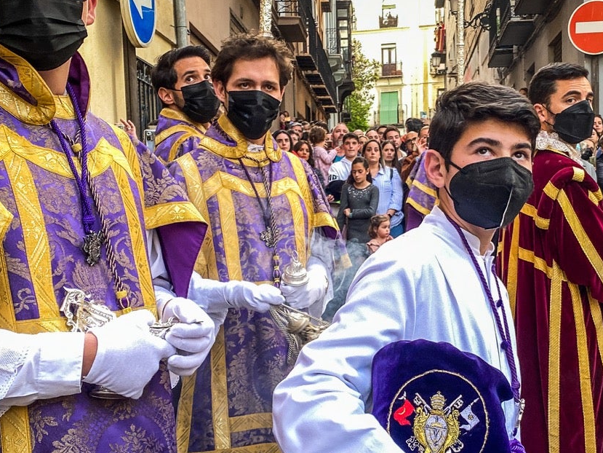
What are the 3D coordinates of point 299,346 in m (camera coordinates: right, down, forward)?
(-0.01, 0.47, 3.24)

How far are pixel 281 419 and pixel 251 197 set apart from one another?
174cm

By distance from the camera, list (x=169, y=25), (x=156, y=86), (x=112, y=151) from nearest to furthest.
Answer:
(x=112, y=151)
(x=156, y=86)
(x=169, y=25)

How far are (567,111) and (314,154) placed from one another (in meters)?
9.63

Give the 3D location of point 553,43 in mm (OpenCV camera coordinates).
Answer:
(5508, -3989, 17814)

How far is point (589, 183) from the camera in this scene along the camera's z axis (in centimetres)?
342

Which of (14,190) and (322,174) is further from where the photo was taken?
(322,174)

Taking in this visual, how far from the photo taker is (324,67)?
3215cm

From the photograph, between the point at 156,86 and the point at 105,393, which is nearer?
the point at 105,393

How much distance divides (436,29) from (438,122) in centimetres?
6024

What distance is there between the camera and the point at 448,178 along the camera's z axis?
223 cm

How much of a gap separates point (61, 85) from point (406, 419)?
1322 mm

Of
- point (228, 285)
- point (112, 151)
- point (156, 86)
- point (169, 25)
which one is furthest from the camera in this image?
point (169, 25)

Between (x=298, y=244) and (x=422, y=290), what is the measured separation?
1.60 m

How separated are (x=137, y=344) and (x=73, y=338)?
149 millimetres

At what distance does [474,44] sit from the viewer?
125 feet

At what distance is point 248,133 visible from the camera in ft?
11.7

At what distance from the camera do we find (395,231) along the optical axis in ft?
38.3

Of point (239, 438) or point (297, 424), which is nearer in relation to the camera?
point (297, 424)

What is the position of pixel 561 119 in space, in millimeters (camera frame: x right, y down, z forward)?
(1178, -486, 3674)

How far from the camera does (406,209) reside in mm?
8916

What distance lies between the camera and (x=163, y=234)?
2.71 meters

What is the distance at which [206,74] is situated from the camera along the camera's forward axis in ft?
14.7
